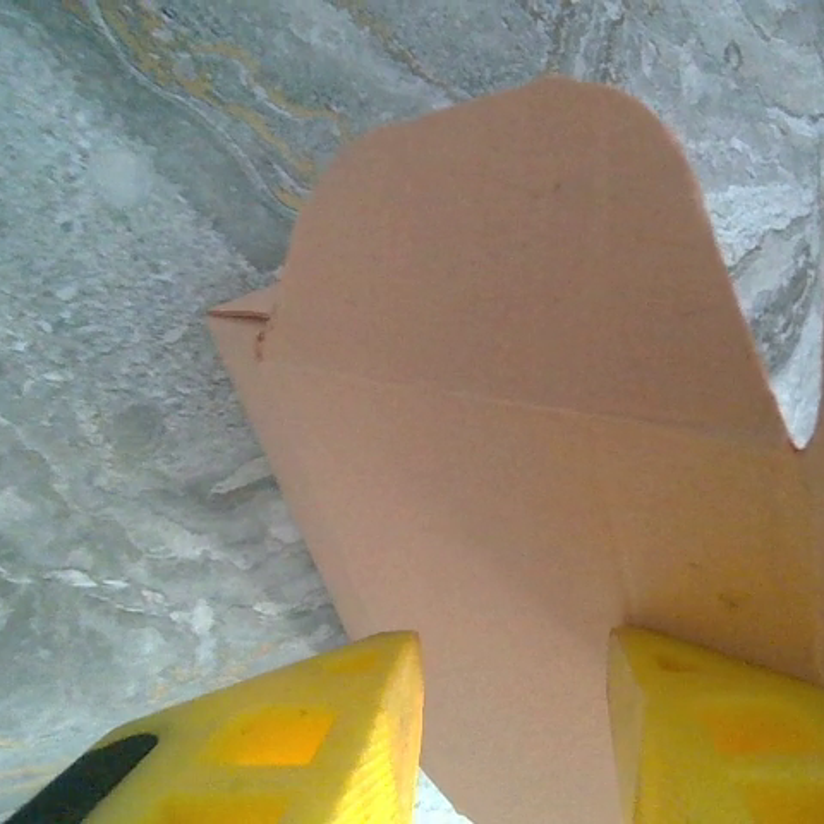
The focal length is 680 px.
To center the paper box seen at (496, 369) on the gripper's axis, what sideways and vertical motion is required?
left 0.2 cm, then up 3.9 cm
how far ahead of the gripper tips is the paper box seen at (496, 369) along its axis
approximately 1.2 cm
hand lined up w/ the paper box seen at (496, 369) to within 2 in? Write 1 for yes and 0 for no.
1
